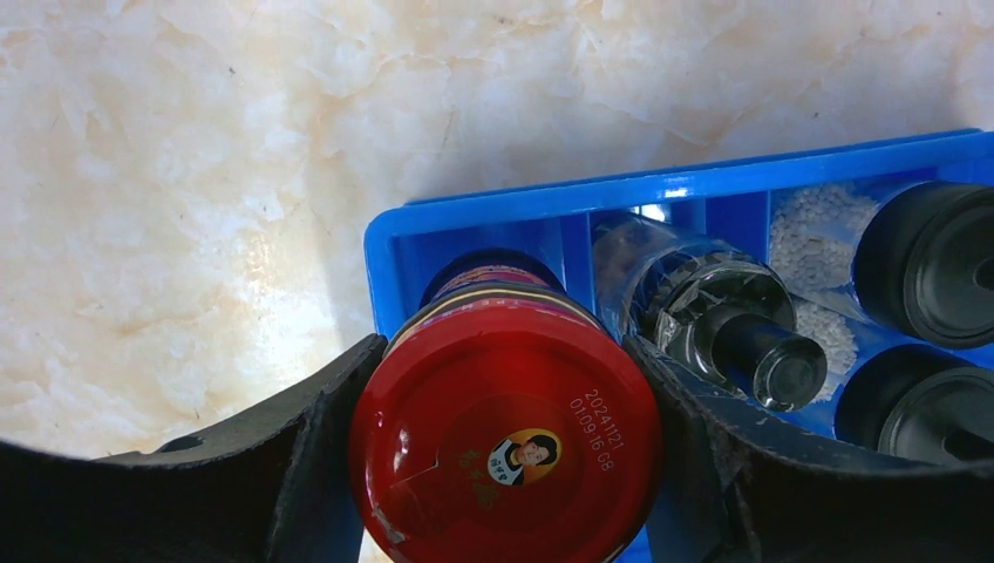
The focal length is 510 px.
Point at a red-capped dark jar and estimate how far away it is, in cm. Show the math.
Pixel: (503, 399)
Opposite edges: (355, 410), (658, 410)
Size in the image = 658 - 355 = 303 px
Physical size ~ 6.3 cm
Distance = focal length * physical size / size in the image = 510 * 6.3 / 303 = 10.6 cm
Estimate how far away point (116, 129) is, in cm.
24.7
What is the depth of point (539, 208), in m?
0.19
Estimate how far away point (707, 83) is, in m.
0.27
